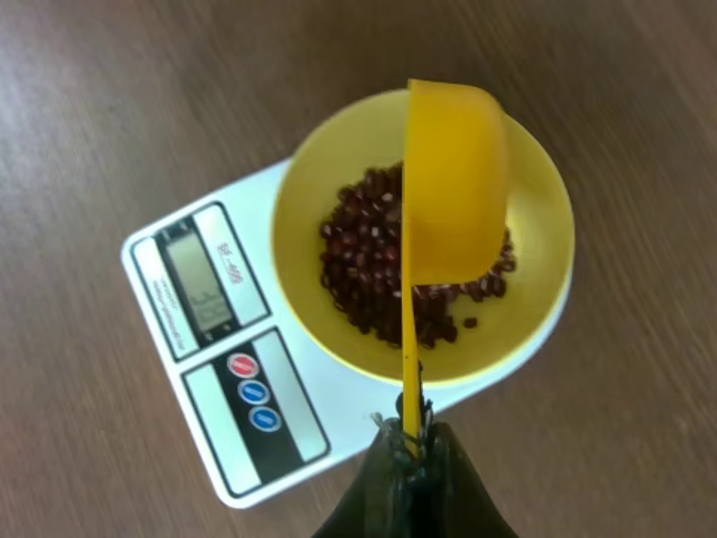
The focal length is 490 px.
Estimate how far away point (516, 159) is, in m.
0.209
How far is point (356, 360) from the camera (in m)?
0.186
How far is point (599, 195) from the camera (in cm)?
28.5
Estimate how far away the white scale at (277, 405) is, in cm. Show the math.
True size ≈ 15.2 cm
Opposite edges: (191, 204), (323, 469)
Size in pixels = √((323 − 191)² + (469 − 204)²) = 296 px
Depth = focal length × true size ÷ size in pixels = 490 × 15.2 ÷ 296 = 25.2 cm
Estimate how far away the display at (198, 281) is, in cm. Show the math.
True size ≈ 5.0 cm
Opposite edges: (181, 238), (216, 325)
Size in pixels = √((216 − 181)² + (325 − 238)²) = 94 px
Depth = focal length × true size ÷ size in pixels = 490 × 5.0 ÷ 94 = 26.1 cm
